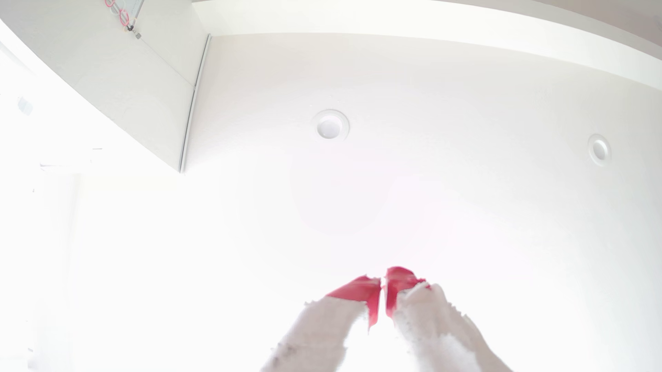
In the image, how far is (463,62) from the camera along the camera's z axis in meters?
0.881

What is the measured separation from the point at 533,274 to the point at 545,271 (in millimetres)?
32

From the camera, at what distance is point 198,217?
2.790ft

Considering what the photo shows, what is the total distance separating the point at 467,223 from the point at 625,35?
651mm

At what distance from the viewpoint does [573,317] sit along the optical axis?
767mm

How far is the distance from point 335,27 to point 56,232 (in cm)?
87.9

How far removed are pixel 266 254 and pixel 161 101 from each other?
37.2 centimetres

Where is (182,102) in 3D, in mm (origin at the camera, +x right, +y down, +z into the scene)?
(-350, -196, 825)

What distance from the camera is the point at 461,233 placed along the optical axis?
81.5 centimetres

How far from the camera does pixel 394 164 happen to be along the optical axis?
2.772 ft

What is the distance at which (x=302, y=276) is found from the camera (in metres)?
0.819

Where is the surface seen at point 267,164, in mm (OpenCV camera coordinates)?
(-164, -62, 860)

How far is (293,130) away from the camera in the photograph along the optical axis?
2.849ft

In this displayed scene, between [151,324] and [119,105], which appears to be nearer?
[119,105]

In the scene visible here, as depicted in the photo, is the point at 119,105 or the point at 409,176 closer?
the point at 119,105

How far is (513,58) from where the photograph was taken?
0.879 metres

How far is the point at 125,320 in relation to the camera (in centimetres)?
82.1

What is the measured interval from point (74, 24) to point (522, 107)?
880 millimetres

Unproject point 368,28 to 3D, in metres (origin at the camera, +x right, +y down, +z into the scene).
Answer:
(0.046, -0.371, 0.884)

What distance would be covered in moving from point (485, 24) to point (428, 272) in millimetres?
542
